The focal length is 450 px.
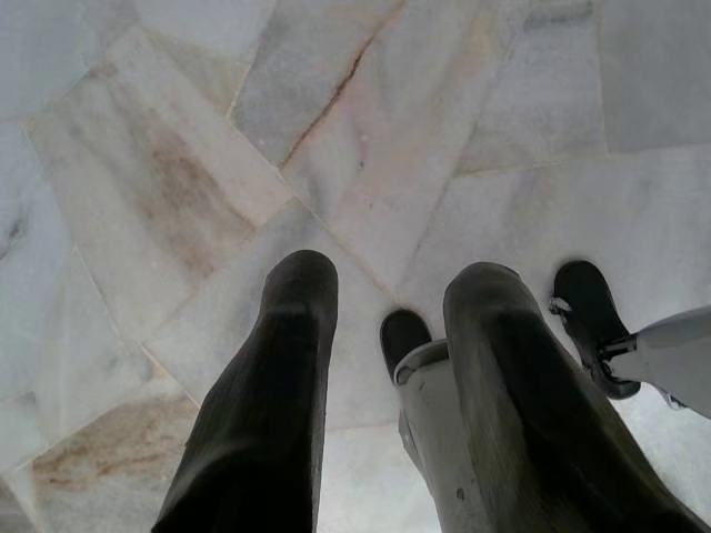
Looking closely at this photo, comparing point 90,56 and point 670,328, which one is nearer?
point 670,328

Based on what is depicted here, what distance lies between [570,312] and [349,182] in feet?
1.165

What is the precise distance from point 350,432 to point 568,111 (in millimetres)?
548

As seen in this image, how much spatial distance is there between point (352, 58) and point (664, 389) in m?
0.545

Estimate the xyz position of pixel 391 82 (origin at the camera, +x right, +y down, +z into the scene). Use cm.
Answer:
(4.7, -25.6, 63.0)

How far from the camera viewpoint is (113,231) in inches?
25.83

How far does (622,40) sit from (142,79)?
67.6cm

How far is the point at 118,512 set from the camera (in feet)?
2.229

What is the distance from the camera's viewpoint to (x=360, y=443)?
0.652 meters

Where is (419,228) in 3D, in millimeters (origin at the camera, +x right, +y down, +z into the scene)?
(86, -53, 637)

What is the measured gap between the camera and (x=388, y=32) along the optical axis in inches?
24.67

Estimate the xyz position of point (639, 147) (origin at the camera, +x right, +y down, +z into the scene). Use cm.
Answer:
(39.2, -16.5, 62.4)

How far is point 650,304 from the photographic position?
24.87 inches

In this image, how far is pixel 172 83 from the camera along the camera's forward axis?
64.2 cm

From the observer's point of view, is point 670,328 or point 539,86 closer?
point 670,328

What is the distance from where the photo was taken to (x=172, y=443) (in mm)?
669

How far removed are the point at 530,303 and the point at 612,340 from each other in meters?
0.530

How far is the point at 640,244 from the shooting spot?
24.75 inches

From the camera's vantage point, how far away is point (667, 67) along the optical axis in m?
0.620

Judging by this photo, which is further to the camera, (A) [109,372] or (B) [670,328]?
(A) [109,372]

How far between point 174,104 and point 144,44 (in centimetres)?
9.5
